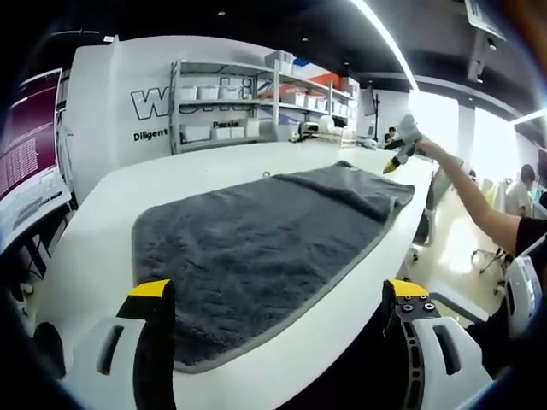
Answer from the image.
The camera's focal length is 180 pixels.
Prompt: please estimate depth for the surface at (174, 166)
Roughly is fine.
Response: 27 in

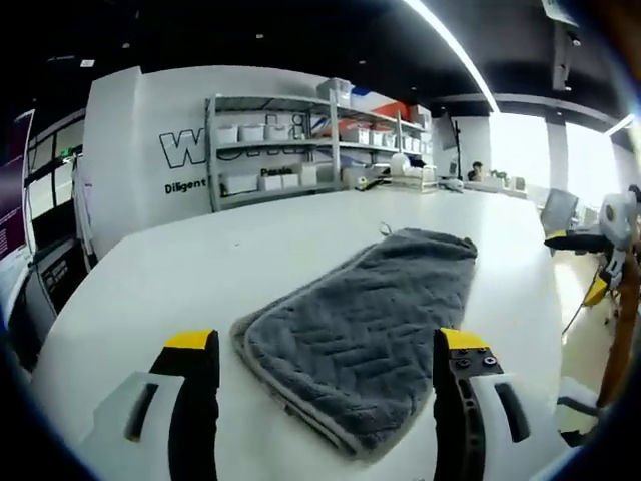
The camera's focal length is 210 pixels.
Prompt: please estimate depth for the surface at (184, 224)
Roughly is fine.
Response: 29 in

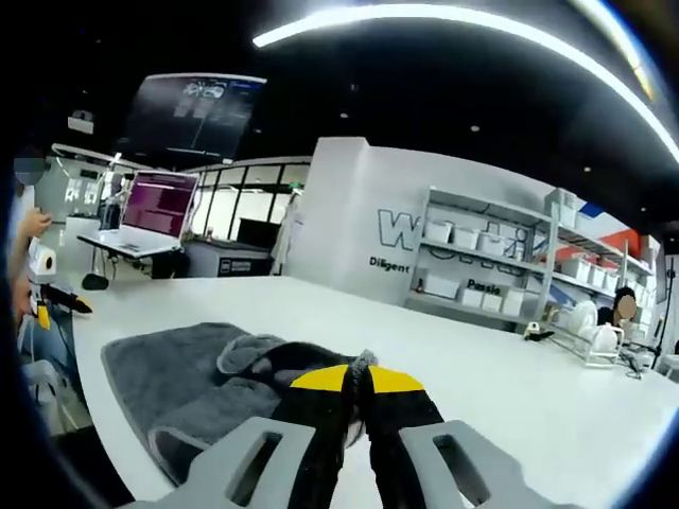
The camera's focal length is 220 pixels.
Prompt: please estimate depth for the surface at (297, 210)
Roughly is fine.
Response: 114 in

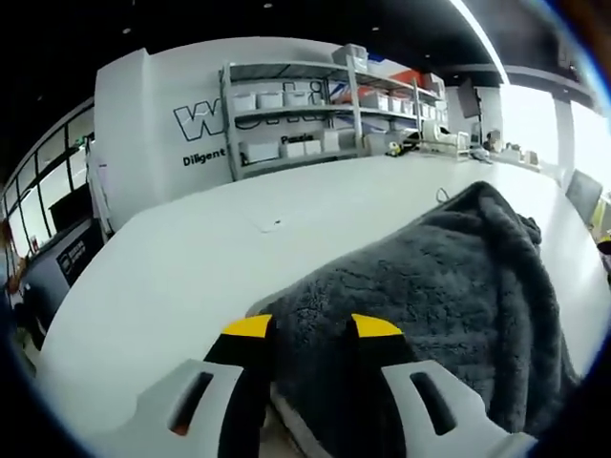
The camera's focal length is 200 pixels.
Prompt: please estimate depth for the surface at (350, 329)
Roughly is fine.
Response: 4 in

